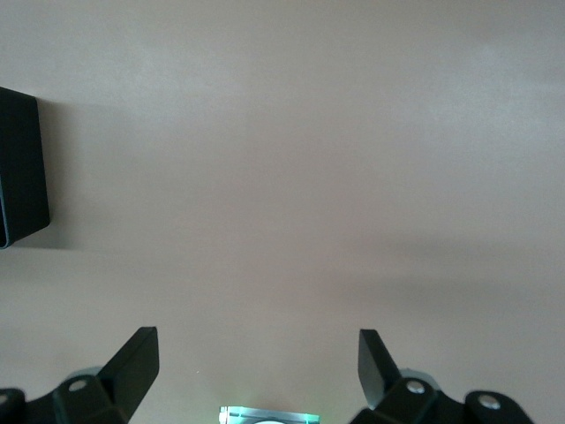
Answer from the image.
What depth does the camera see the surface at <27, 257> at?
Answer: Depth: 0.613 m.
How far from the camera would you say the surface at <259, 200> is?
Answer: It's 0.578 m away.
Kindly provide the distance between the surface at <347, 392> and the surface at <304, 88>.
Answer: Approximately 0.558 m.
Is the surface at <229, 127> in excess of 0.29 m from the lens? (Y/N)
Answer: Y.
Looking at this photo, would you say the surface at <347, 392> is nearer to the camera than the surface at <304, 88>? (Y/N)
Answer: N.
